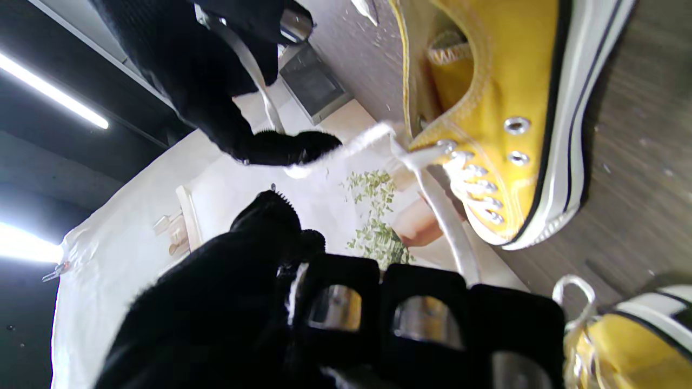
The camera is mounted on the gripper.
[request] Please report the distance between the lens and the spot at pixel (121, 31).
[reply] about 13.9 centimeters
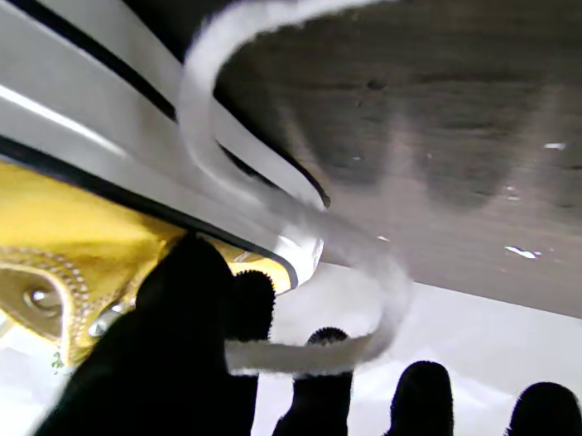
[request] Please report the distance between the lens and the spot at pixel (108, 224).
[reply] about 9.1 centimeters
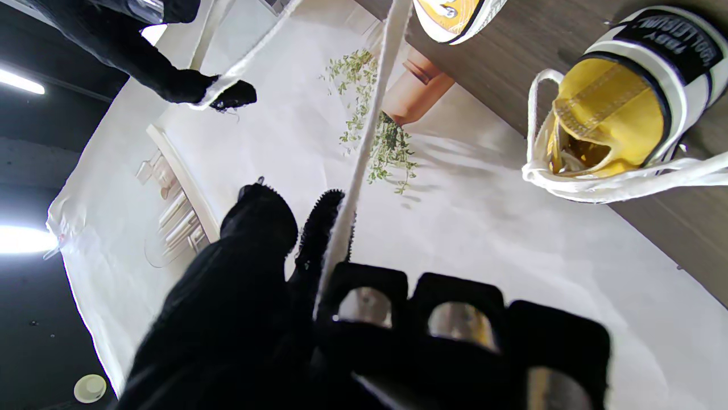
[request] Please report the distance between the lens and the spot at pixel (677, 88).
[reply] about 13.5 centimeters
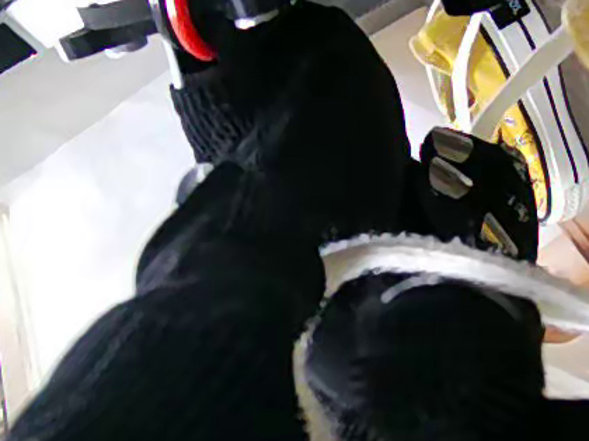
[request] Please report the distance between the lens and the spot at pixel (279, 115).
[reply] about 17.3 centimeters
